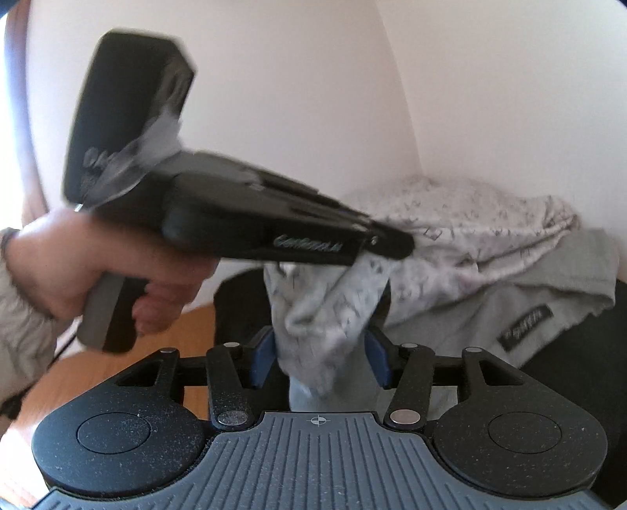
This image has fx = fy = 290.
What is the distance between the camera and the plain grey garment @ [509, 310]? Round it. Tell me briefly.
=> Around 0.20 metres.
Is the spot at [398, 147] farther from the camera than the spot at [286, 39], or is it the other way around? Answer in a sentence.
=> The spot at [398, 147] is deeper.
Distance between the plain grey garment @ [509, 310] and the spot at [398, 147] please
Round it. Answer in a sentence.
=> My estimate is 0.36 metres.
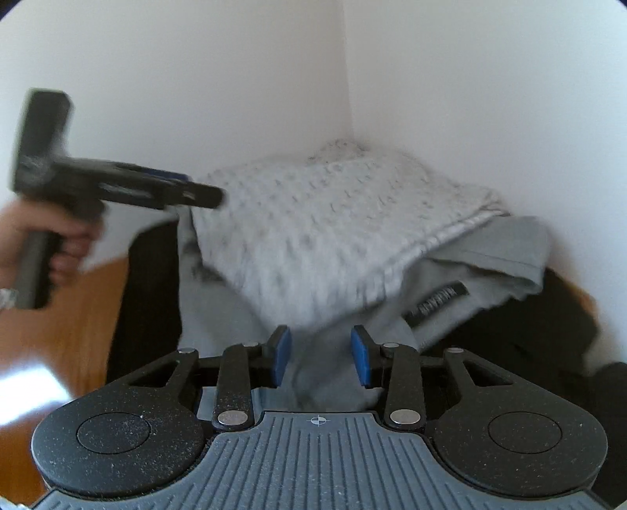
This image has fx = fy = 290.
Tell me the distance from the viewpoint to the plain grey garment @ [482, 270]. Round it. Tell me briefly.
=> Approximately 0.23 metres.
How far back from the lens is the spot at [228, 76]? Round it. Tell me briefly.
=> 0.31 metres, roughly.
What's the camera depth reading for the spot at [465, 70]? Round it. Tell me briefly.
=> Around 0.23 metres.
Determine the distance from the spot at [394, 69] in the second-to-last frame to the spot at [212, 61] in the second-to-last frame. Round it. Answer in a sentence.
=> I get 0.29 metres.
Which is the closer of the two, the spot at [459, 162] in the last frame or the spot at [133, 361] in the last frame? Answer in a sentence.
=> That would be the spot at [133, 361] in the last frame.
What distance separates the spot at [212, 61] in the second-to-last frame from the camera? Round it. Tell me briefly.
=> About 0.31 metres.
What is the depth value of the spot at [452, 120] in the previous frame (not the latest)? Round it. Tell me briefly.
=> About 0.37 metres.
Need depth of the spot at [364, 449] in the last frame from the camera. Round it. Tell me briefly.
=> Roughly 0.05 metres from the viewpoint.
